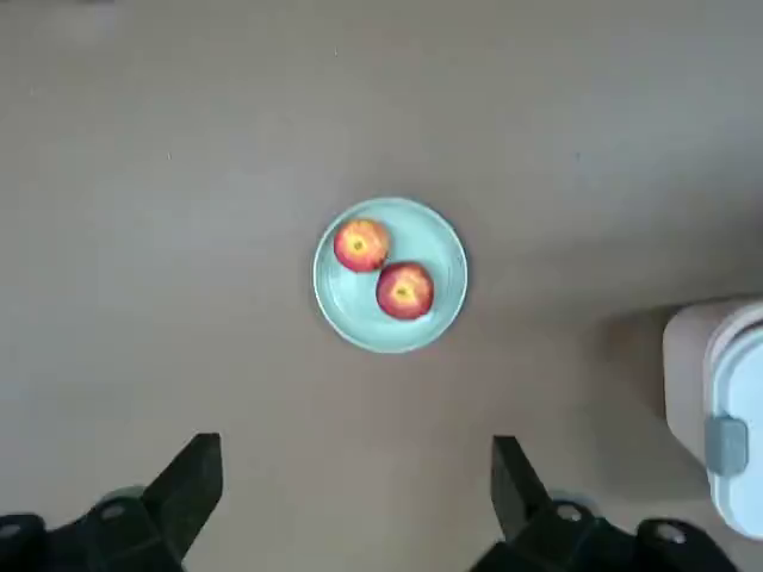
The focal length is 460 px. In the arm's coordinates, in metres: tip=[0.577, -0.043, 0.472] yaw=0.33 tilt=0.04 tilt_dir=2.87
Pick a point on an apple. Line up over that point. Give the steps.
Apple: at (403, 286)
Where the gripper would land: (392, 299)
Error right in the picture ≈ 0.012 m
Error up in the picture ≈ 0.015 m
Picture right, in the arm's axes = (cos(yaw), sin(yaw)) = (cos(0.33), sin(0.33)) = (0.946, 0.324)
Picture up, in the arm's axes = (-sin(yaw), cos(yaw)) = (-0.324, 0.946)
Move = error right * picture right + error up * picture up = 0.012 * (0.946, 0.324) + 0.015 * (-0.324, 0.946) = (0.006, 0.018) m
Target = tip + move = (0.577, -0.043) + (0.006, 0.018) = (0.583, -0.025) m
Distance to move = sqrt(0.006^2 + 0.018^2) = 0.019 m
Lined up already (within 0.02 m)? 0.019 < 0.02, so yes
